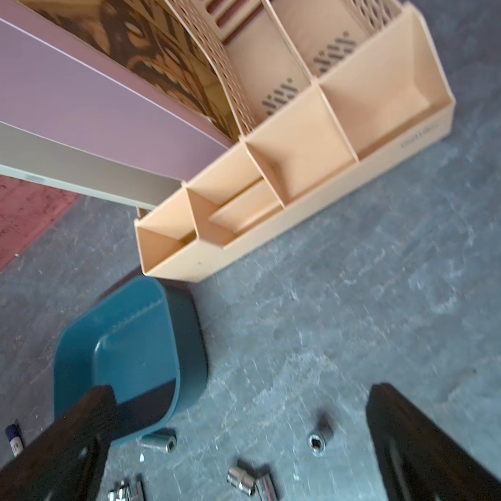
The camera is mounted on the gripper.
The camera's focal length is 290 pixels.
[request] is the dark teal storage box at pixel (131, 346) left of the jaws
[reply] yep
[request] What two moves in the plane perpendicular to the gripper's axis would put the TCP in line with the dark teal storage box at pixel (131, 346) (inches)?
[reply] 6.3 inches left, 9.6 inches down
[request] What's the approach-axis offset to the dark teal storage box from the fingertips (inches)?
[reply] 10.3 inches
